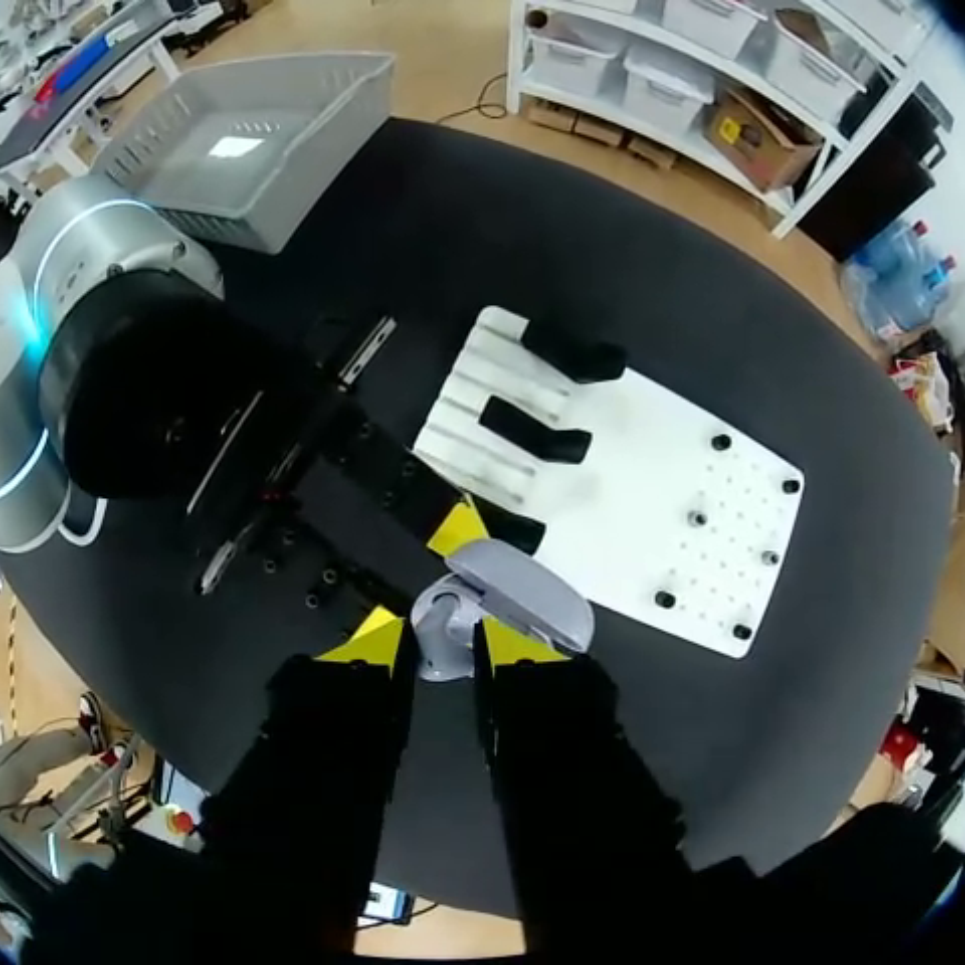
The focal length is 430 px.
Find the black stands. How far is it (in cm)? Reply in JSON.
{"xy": [533, 431], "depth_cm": 25.6}
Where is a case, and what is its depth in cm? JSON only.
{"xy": [503, 588], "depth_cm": 11.1}
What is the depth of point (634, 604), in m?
0.262
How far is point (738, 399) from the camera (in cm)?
28.3
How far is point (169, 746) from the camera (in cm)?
25.6
